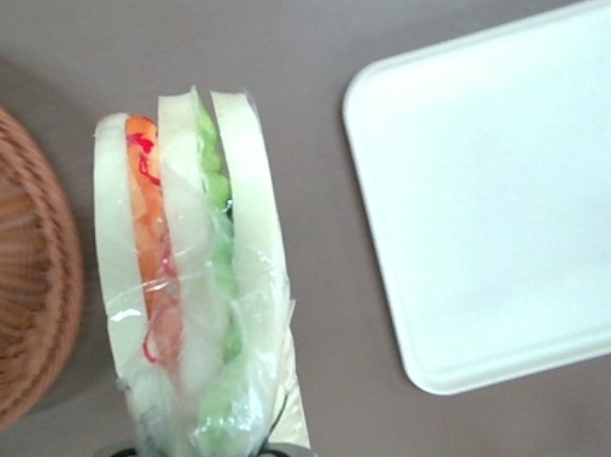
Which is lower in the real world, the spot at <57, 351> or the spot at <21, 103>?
spot at <21, 103>
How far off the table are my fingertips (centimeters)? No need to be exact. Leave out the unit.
26
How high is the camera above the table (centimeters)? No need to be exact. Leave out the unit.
41
